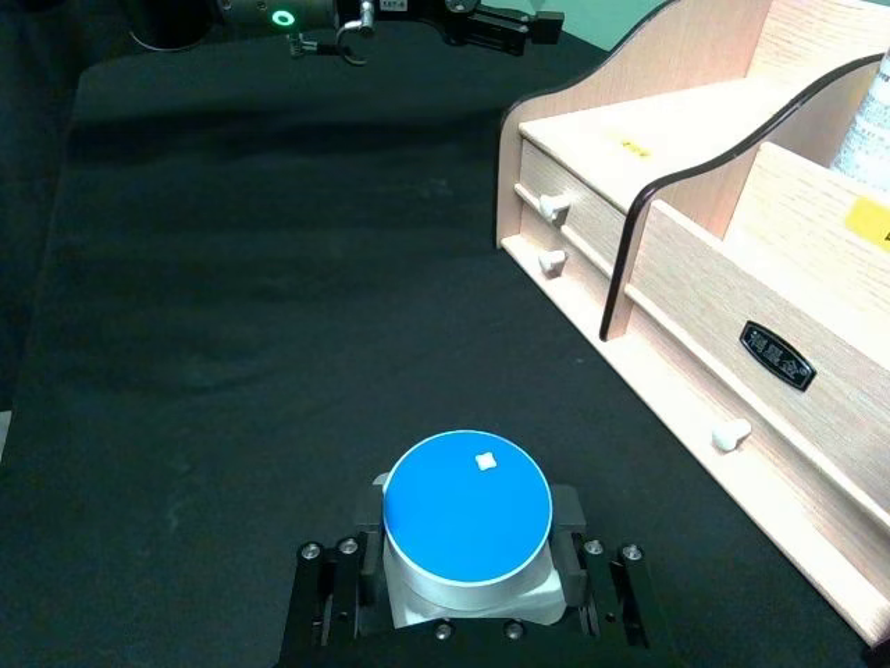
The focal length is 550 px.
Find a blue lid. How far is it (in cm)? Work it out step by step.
Pixel: (467, 518)
Edge pixels: (384, 506), (551, 506)
Size in pixels = 551 - 384 = 167 px
True size ≈ 4.4 cm
Distance = focal length × true size / size in pixels = 550 × 4.4 / 167 = 14.5 cm
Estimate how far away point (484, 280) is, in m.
0.343
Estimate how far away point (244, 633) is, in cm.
19.9
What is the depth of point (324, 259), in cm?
36.3
